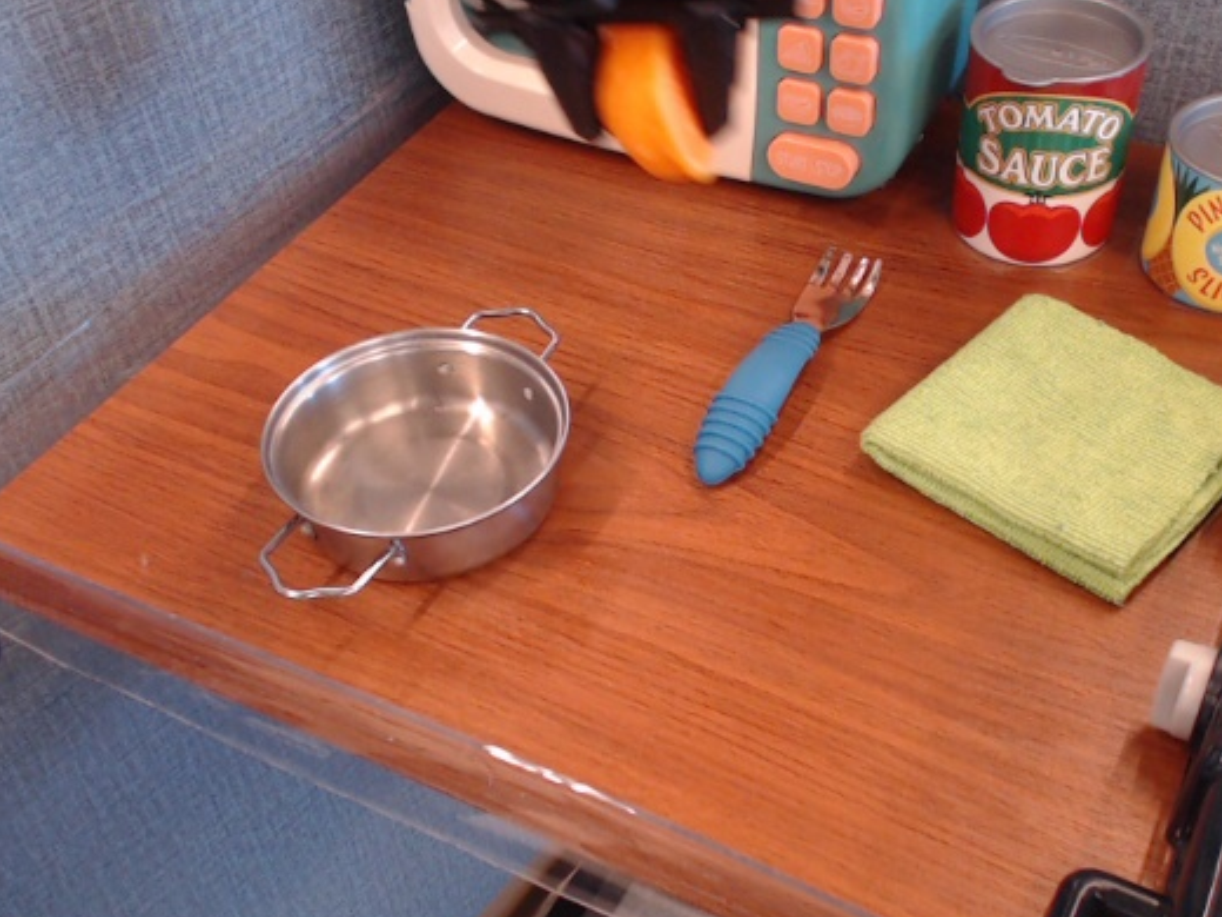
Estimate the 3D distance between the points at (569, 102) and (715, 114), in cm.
4.7
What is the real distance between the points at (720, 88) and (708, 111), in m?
0.011
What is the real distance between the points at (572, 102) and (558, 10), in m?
0.031
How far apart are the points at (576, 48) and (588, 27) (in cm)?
0.7
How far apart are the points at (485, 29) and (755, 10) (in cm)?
8.6
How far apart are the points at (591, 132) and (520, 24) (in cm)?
4.1
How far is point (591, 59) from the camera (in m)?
0.461
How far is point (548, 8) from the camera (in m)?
0.430
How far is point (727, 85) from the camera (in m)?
0.444
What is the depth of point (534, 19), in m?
0.431
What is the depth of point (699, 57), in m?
0.435
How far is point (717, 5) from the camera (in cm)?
42.1
